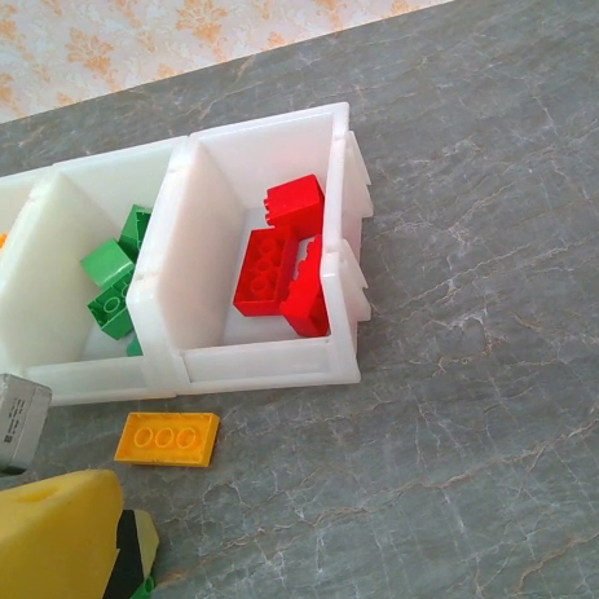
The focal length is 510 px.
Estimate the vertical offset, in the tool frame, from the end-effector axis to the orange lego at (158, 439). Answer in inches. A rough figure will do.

down by 6

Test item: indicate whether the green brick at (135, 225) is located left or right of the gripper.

left

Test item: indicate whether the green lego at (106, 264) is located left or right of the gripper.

left

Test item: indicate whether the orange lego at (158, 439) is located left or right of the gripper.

left

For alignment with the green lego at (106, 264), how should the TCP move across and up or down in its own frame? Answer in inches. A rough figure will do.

left by 8, down by 3

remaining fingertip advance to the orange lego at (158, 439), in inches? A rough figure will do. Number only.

7

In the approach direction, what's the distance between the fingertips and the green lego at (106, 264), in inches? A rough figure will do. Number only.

12

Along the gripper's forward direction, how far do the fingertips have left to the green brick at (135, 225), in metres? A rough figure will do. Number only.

0.32

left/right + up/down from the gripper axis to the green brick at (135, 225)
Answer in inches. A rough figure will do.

left by 8, down by 2

